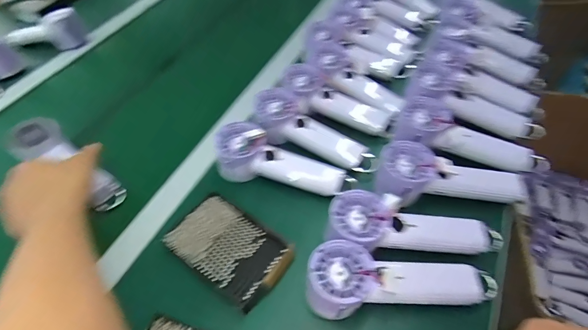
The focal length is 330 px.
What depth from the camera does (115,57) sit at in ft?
3.006

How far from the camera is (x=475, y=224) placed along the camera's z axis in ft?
1.267

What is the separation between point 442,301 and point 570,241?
103.9cm

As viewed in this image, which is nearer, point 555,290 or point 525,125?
point 525,125

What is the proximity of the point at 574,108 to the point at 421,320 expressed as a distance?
92.6 centimetres

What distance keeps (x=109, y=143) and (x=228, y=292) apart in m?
0.872

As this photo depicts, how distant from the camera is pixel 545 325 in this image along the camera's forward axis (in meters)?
0.269

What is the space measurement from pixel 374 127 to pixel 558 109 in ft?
2.536

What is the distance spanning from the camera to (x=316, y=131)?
475 mm

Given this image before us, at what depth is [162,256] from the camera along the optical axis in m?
0.392

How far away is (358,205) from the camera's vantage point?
37.9cm

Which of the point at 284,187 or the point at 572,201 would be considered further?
the point at 572,201

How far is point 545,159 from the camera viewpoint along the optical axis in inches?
16.79

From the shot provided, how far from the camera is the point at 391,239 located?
373 mm

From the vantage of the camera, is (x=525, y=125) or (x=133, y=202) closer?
(x=525, y=125)

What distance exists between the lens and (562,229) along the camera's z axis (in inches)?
42.58

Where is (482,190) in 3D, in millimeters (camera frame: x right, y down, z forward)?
(230, 32, 408)

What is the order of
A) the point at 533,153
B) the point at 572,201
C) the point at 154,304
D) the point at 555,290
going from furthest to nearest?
the point at 572,201, the point at 555,290, the point at 533,153, the point at 154,304

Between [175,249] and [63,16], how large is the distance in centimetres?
63.3

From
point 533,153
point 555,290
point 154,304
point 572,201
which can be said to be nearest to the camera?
point 154,304

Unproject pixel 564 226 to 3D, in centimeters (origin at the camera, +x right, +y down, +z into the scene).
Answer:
(87.5, 20.1, 108.2)

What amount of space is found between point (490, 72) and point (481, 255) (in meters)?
0.312

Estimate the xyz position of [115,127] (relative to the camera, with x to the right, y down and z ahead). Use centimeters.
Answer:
(-55.8, -11.6, 104.2)
